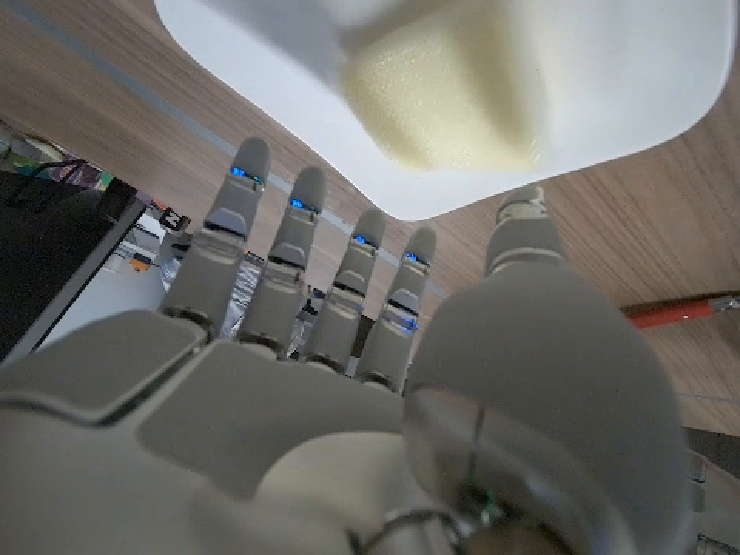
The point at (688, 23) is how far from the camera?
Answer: 4.3 inches, roughly.
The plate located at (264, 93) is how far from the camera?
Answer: It's about 8.2 inches away.
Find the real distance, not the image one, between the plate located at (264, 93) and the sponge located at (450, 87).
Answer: 4.4 inches or so.
